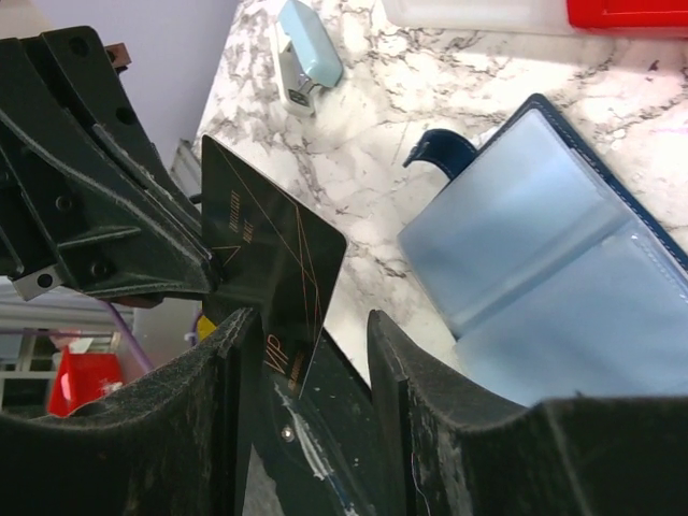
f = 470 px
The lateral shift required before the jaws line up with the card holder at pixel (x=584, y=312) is 10 cm to the right.
